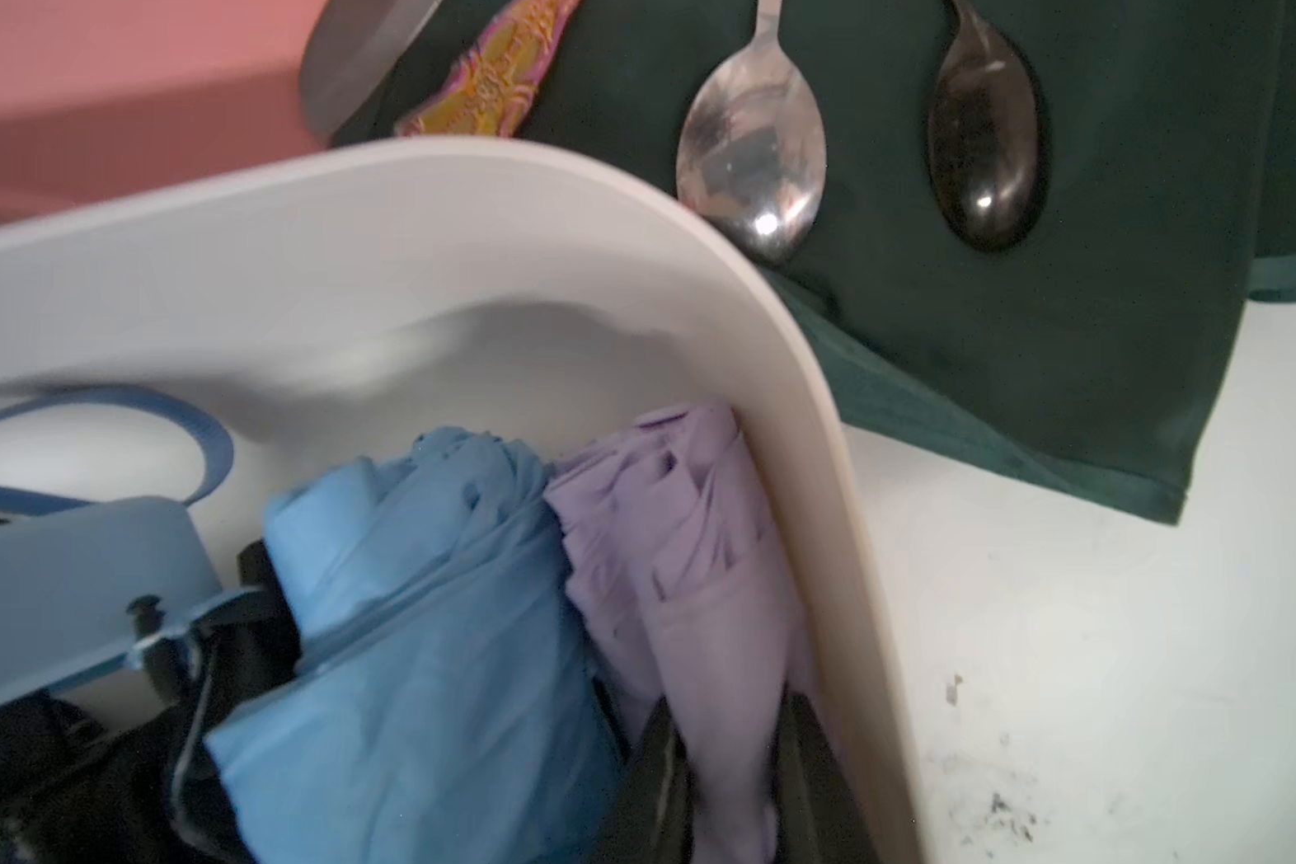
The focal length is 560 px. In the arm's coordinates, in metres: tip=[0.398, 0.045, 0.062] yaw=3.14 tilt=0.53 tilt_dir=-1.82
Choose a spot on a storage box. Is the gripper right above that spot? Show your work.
Storage box: pixel (788, 396)
Going straight down, the gripper lands at: (729, 723)
Gap right in the image ≈ 0.006 m
Gap up in the image ≈ 0.051 m
Image right, in the arm's axes = (cos(yaw), sin(yaw)) = (cos(3.14), sin(3.14)) = (-1.000, 0.002)
Image up, in the arm's axes = (-sin(yaw), cos(yaw)) = (-0.002, -1.000)
Move = gap right × image right + gap up × image up = 0.006 × (-1.000, 0.002) + 0.051 × (-0.002, -1.000) = (-0.006, -0.051) m
Goal = tip + move = (0.398, 0.045) + (-0.006, -0.051) = (0.392, -0.006) m
Length of the move = √((-0.006)² + (-0.051)²) = 0.051 m
Lined up (within 0.02 m)? 0.051 ≥ 0.02, so no
